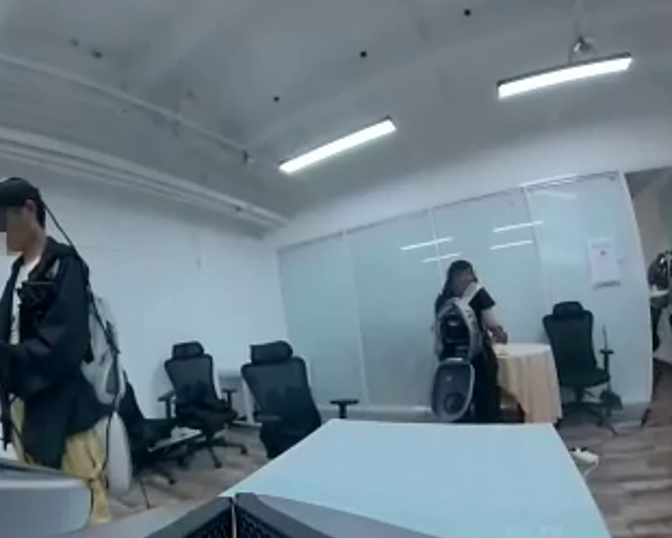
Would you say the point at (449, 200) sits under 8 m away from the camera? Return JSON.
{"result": true}
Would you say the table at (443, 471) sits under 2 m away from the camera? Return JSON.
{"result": true}
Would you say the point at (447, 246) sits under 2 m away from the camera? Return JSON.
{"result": false}
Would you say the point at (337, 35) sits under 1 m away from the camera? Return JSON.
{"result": false}
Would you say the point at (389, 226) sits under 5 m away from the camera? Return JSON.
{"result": true}
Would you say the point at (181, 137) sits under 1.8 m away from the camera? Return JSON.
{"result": false}
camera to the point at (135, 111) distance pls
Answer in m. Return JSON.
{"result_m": 2.24}
